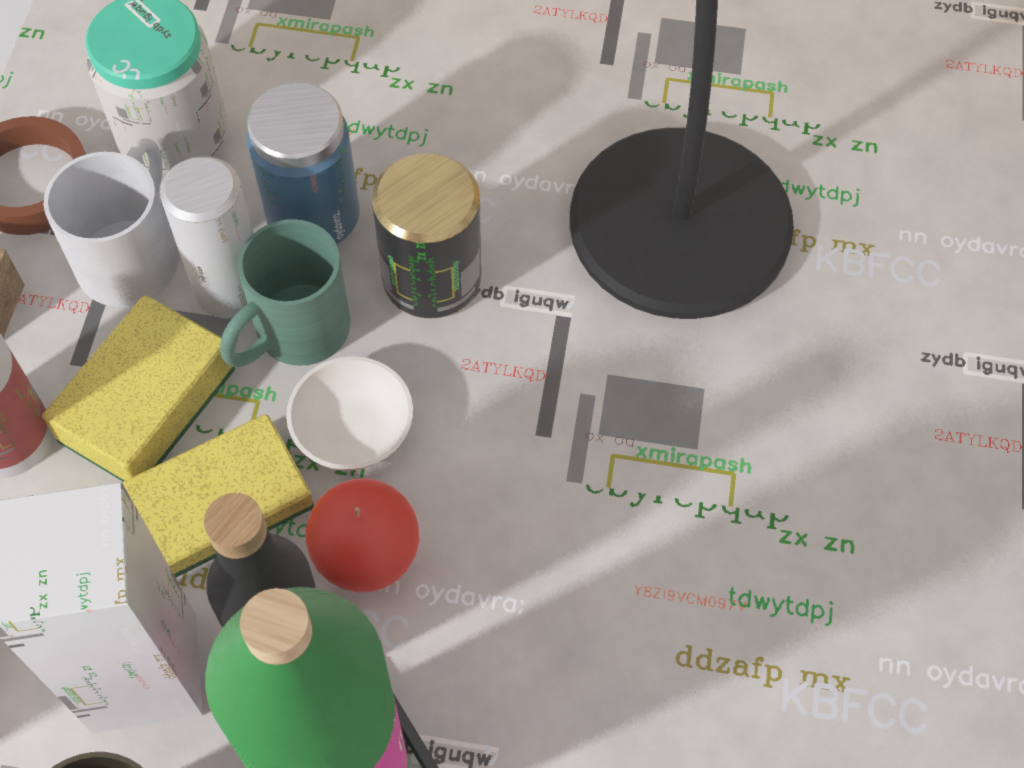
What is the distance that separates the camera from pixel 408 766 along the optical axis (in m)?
0.907

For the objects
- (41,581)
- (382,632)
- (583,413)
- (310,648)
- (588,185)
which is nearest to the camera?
(310,648)

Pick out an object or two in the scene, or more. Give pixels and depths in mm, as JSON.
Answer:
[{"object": "bowl", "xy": [349, 413], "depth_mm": 1035}, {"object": "can", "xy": [209, 230], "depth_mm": 969}]

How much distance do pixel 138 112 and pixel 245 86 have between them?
135mm

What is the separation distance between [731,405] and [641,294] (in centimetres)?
10.5

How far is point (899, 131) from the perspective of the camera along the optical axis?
1161 mm

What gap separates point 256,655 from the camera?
0.648 metres

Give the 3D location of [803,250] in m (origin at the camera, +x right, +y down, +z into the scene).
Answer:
(0.221, -0.101, 1.108)

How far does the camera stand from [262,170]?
1021 millimetres

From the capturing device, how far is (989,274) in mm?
1100

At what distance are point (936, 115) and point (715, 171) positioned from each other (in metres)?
0.198

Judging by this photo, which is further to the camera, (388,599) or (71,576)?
(388,599)

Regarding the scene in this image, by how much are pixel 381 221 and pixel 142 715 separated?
1.170 ft

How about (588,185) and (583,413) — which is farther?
(588,185)

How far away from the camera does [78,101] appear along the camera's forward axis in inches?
45.96

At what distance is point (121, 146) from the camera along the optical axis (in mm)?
1119

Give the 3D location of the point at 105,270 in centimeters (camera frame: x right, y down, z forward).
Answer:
(-28.8, -8.0, 103.4)

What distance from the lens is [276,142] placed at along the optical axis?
100.3 centimetres
